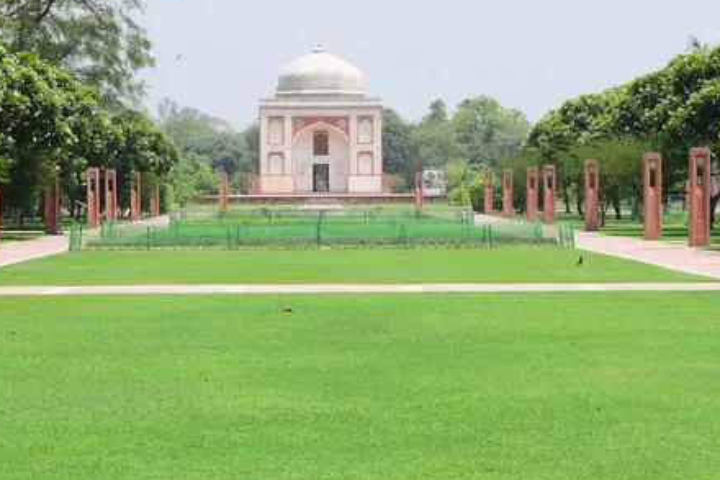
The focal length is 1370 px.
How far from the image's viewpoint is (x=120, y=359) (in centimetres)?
1211

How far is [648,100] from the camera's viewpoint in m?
51.3

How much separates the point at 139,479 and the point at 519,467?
2.06 metres

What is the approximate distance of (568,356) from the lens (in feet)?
40.2

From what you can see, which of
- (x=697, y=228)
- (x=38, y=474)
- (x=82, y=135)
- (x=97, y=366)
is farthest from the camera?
(x=82, y=135)

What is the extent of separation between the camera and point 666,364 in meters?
11.7

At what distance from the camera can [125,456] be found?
25.6 feet

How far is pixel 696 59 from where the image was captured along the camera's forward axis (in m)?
43.2

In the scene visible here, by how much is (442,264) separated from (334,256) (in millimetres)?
4028

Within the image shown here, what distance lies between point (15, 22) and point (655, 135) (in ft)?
75.8

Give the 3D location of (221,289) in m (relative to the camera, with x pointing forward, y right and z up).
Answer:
(20.67, -2.09, -0.74)

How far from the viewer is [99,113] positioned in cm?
5066

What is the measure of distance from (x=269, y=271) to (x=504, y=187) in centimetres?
4400

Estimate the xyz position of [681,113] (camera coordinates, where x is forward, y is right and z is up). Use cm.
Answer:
(4098, 958, 375)

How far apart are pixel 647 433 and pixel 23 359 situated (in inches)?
237

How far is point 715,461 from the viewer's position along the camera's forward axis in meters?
7.67

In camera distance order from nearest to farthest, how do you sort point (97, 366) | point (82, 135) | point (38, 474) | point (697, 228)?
point (38, 474)
point (97, 366)
point (697, 228)
point (82, 135)

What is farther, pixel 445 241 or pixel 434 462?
pixel 445 241

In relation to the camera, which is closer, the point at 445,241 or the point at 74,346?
the point at 74,346

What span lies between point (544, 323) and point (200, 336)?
12.7 feet

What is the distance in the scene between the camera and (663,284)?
21.3m

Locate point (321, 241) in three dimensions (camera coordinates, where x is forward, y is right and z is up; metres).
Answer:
(35.15, -0.99, -0.04)

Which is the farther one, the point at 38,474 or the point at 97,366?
the point at 97,366
